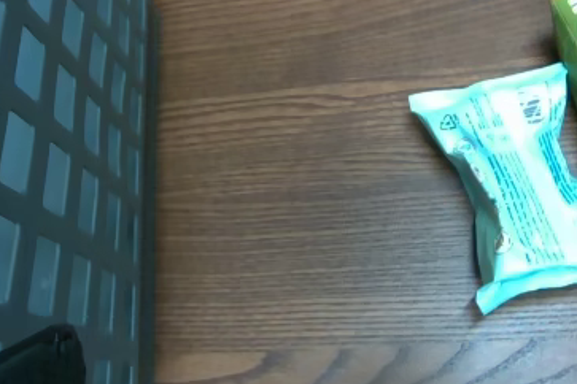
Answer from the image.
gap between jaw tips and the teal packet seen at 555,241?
roughly 17.3cm
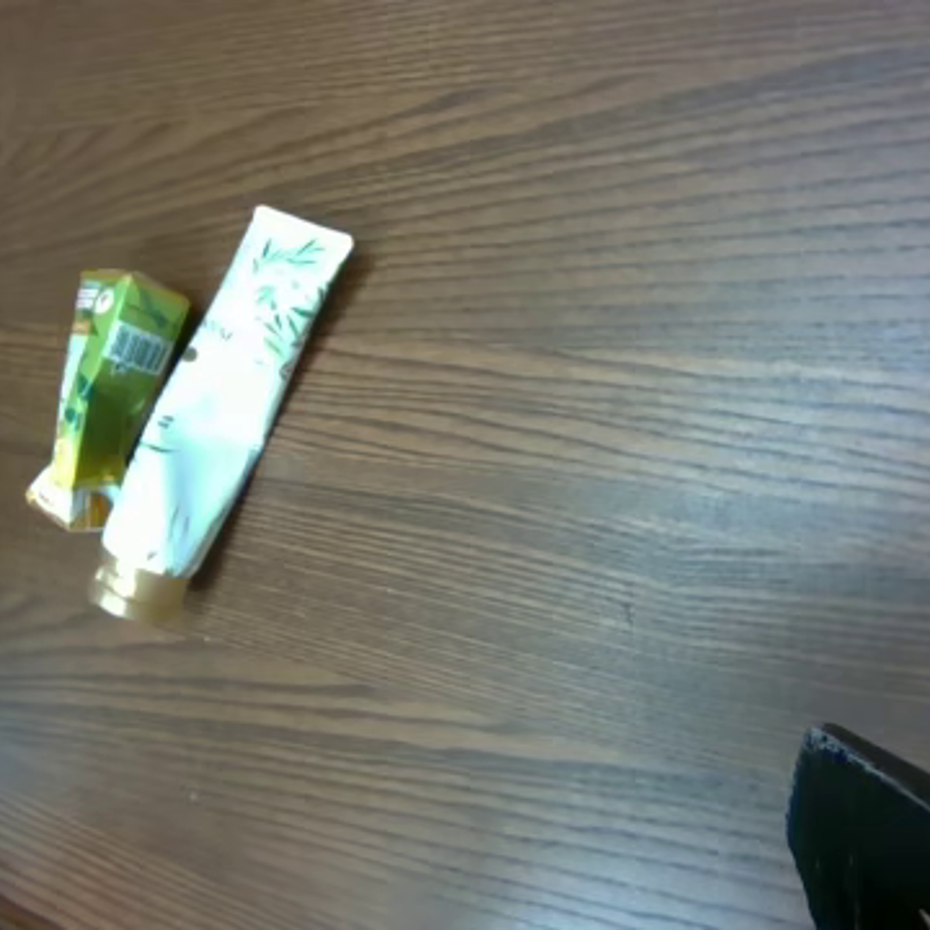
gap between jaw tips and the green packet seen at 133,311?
roughly 36.5cm
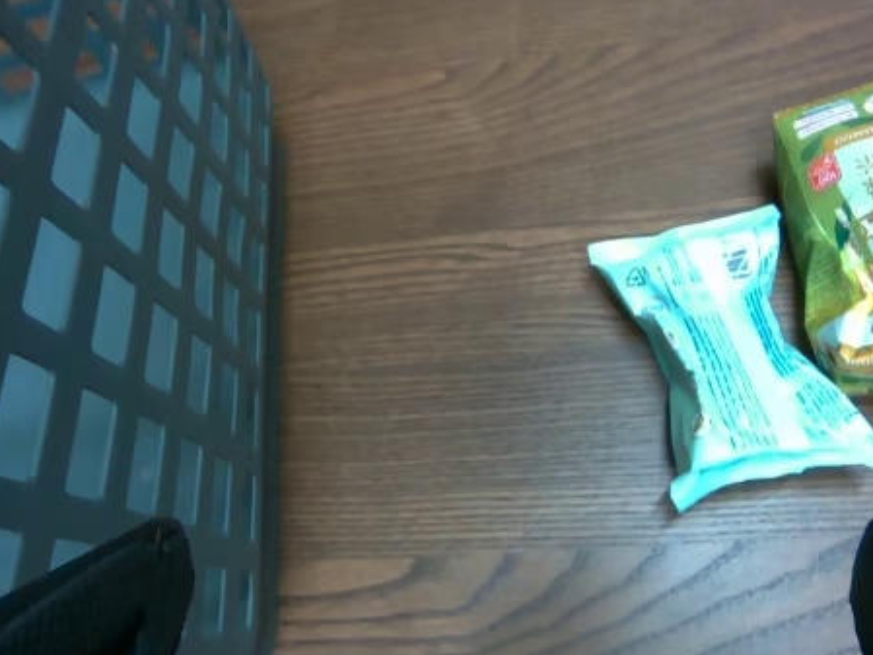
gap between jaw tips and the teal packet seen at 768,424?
roughly 17.4cm
